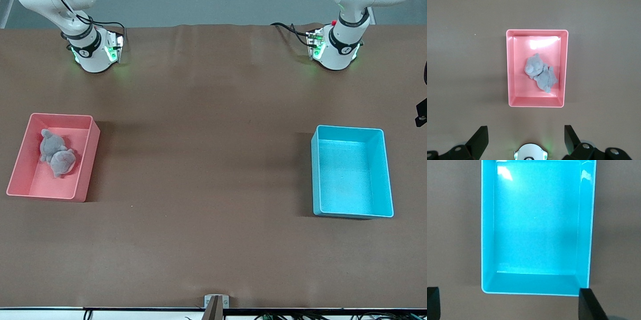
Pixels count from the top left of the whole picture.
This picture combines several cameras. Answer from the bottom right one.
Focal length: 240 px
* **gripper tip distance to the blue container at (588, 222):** 41 cm.
